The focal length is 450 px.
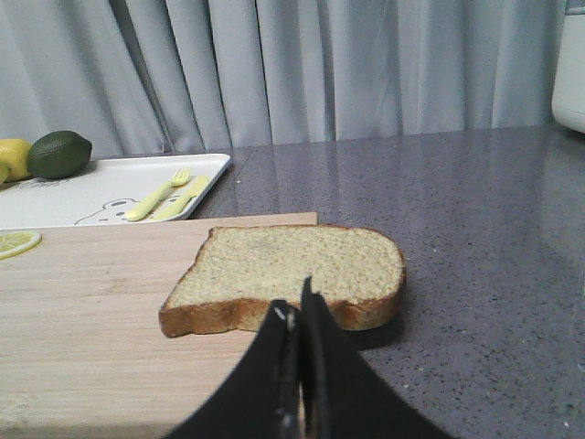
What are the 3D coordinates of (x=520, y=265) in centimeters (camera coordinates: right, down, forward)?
(16.9, 4.2, 33.3)

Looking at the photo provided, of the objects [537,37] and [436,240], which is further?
[537,37]

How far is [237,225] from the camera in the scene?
0.407 meters

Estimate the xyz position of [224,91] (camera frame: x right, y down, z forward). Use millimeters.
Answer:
(-110, -197, 759)

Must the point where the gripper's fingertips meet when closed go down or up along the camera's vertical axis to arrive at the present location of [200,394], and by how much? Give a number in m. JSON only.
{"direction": "down", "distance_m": 0.057}

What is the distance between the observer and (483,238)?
1.245 ft

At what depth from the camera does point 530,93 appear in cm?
70.6

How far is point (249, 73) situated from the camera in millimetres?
740

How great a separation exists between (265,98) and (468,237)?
1.550 ft

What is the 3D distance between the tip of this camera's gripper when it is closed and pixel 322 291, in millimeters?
143

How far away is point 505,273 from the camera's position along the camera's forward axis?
325 mm

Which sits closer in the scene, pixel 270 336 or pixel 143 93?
pixel 270 336

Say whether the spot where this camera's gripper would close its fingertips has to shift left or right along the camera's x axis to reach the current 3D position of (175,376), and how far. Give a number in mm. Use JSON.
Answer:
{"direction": "left", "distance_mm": 61}

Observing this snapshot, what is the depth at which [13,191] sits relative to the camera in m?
0.625

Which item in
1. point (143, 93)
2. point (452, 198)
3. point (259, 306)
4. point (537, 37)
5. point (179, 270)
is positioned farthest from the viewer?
point (143, 93)

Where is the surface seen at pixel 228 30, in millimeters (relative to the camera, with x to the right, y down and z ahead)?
(-98, -282, 718)

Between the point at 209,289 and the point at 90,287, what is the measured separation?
0.109m

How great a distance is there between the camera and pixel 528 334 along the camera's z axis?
0.855ft

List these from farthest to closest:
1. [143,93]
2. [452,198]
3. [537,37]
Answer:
[143,93], [537,37], [452,198]

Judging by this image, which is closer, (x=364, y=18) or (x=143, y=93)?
(x=364, y=18)

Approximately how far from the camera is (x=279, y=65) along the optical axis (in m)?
0.733

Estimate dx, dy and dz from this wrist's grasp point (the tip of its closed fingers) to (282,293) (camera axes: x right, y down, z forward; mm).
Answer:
(-7, 16, 142)

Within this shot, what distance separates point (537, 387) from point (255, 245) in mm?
186

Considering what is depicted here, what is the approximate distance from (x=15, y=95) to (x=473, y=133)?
766mm

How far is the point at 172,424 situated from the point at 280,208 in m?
0.301

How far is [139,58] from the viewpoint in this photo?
74.1 centimetres
